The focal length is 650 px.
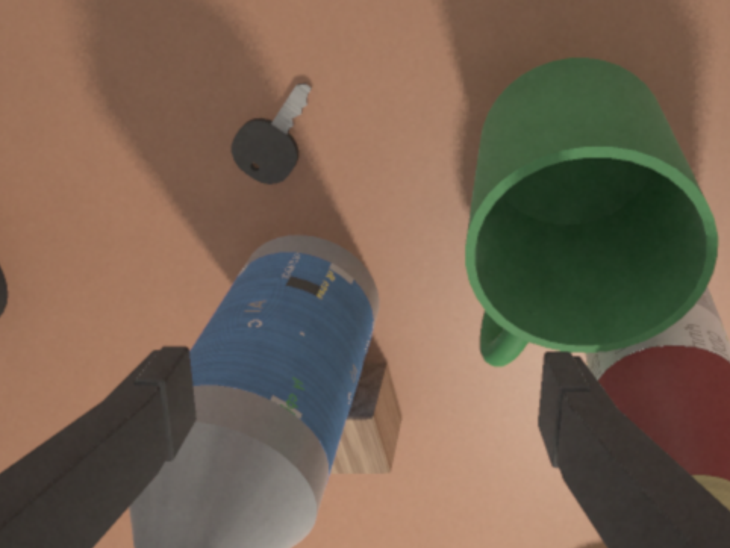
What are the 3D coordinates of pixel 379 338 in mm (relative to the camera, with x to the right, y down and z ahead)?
(8, 33, 333)

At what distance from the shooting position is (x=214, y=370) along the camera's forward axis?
9.17 inches

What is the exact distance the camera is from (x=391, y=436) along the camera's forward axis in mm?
336

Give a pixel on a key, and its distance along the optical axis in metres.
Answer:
(270,141), 0.278 metres

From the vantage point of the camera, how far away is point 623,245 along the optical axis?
0.24m

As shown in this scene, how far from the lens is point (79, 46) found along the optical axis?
276 mm

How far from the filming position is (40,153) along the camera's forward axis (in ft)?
1.02

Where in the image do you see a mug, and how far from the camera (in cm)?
[583, 217], 26.8 cm

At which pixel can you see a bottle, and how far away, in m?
(252,433), 0.212 m

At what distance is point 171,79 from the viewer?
276 millimetres

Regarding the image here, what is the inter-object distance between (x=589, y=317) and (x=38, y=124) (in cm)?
25.2

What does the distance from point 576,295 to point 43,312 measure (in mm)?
290

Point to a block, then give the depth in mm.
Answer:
(370, 424), 311 mm

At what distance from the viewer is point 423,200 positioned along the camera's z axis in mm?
283

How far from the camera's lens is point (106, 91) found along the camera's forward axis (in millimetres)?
285

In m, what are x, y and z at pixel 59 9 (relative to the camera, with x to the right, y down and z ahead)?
(-0.123, -0.107, 0.269)

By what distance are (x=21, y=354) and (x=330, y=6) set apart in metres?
0.28
